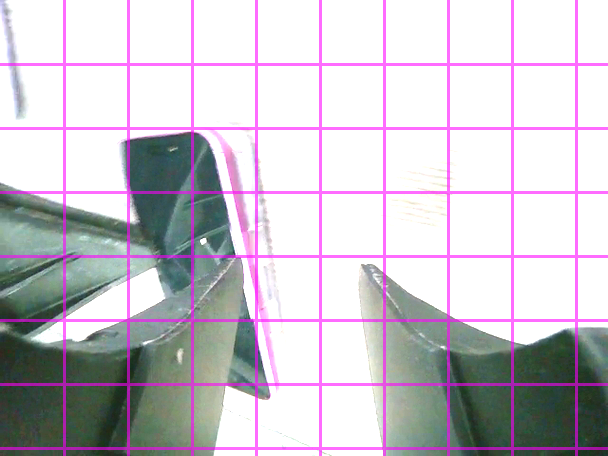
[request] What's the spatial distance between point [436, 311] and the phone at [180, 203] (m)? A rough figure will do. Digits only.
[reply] 0.13
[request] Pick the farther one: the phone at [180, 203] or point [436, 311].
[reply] phone at [180, 203]
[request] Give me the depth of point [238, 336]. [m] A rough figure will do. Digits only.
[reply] 0.19
